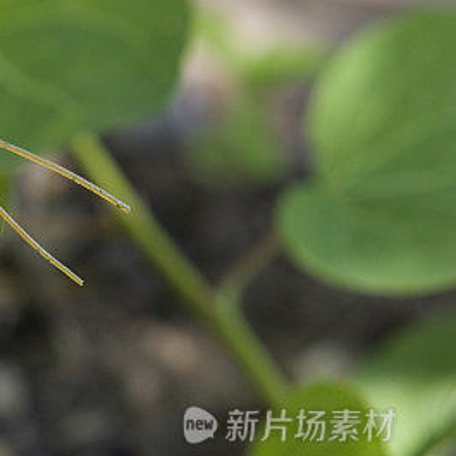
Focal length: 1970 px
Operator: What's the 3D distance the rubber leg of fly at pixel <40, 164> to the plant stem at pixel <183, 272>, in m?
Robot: 0.087 metres
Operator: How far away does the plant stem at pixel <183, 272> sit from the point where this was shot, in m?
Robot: 0.298 metres
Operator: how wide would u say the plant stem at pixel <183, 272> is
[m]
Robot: 0.005 metres
